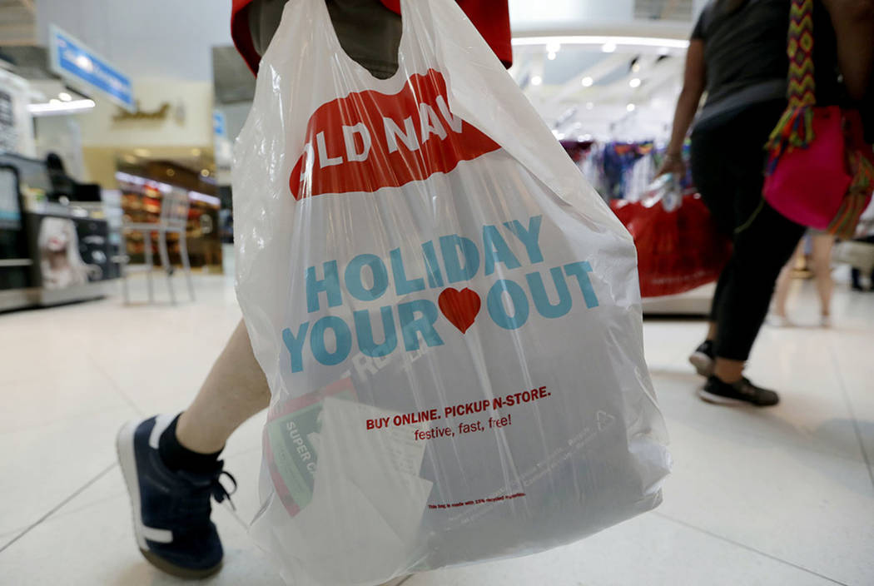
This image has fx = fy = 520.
(1) Need to know how long the white chair at (162, 229) is before moving on. Answer in m.
Solution: ~0.97 m
(2) Pick the farther one: the navy blue sneaker at (170, 504) or the white chair at (162, 229).
Solution: The white chair
